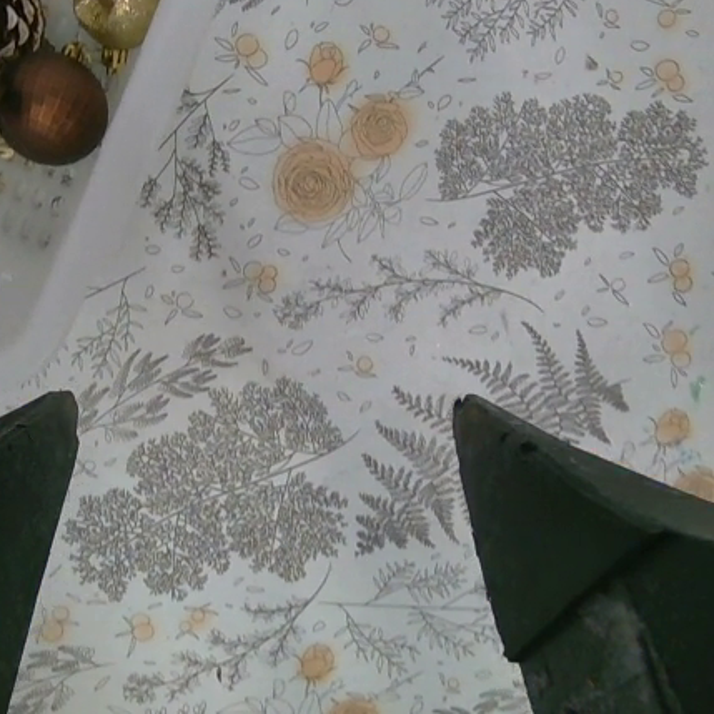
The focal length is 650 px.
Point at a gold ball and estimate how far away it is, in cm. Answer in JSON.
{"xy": [115, 0], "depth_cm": 26.6}
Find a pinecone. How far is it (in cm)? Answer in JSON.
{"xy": [2, 14], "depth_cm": 26.5}
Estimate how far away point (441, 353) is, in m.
0.324
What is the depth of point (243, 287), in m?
0.320
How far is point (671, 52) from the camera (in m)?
0.309
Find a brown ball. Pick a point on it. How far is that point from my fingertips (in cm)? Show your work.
Where the fingertips would meet: at (261, 405), depth: about 14.9 cm
Brown ball: at (52, 107), depth: about 26.1 cm
Ahead = object depth - fingertip depth = 26.1 - 14.9 = 11.2 cm
Right of the fingertips: about -8.6 cm
Down from the fingertips: about -10.5 cm
Total distance = sqrt(ahead^2 + right^2 + down^2) = sqrt(11.2^2 + (-8.6)^2 + (-10.5)^2) = 17.6 cm
